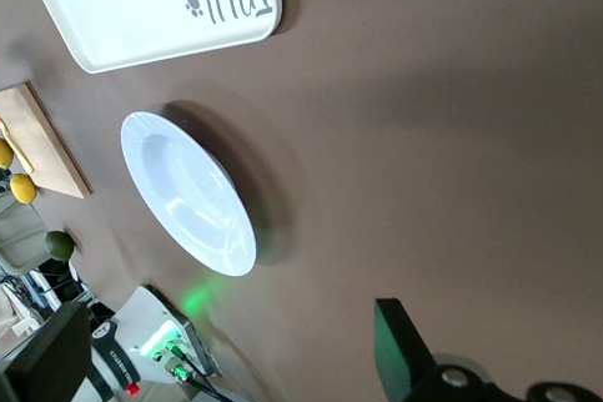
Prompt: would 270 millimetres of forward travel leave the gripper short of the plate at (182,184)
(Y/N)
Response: Y

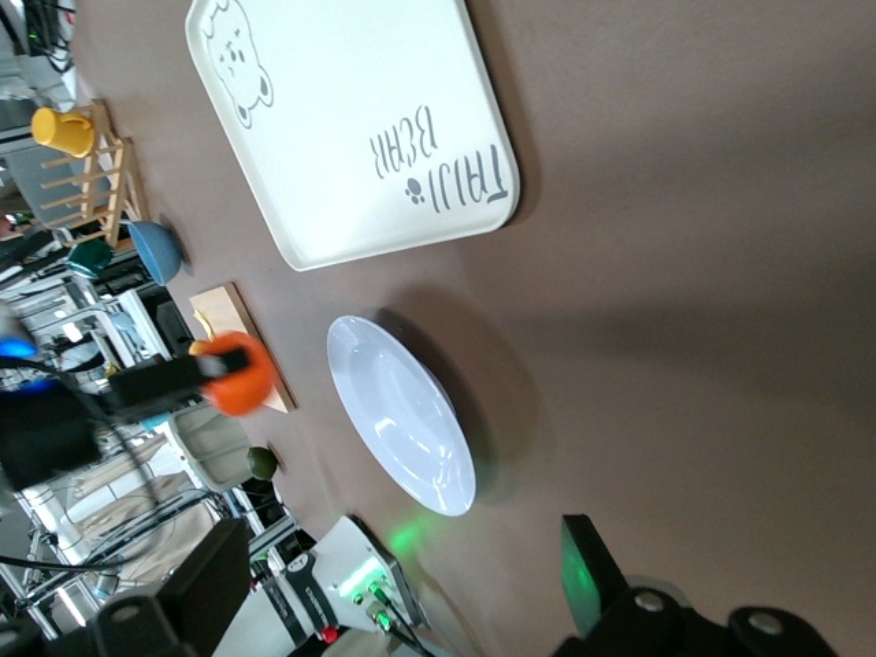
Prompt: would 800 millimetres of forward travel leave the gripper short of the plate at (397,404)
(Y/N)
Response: N

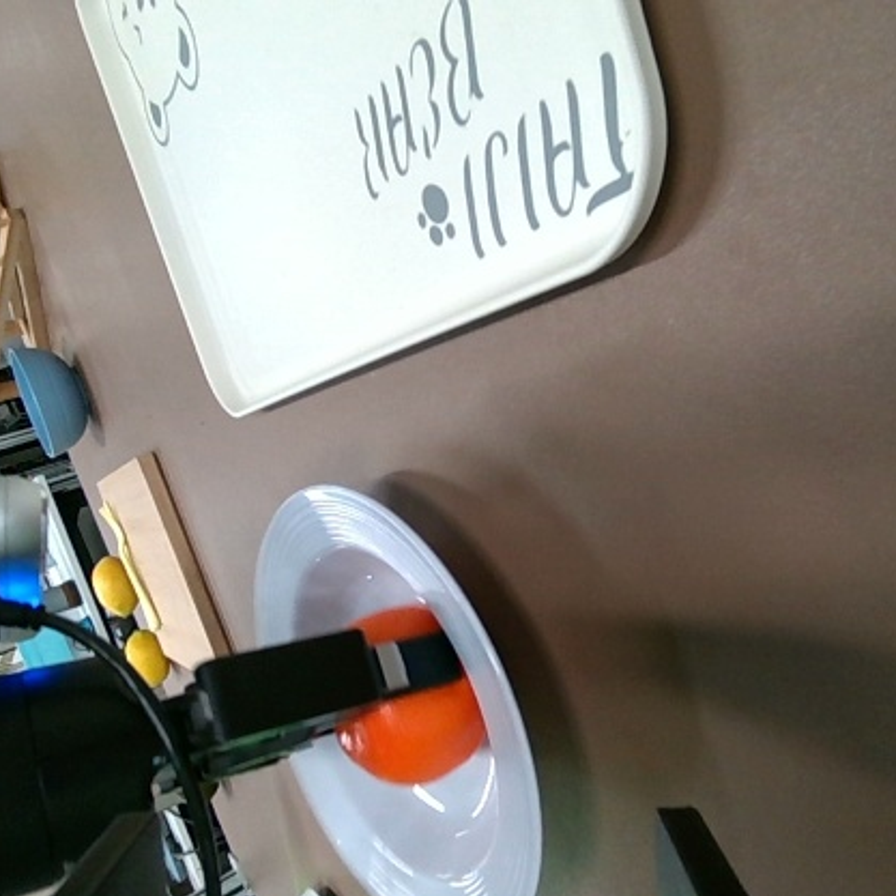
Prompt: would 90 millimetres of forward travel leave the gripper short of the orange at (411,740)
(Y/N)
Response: Y

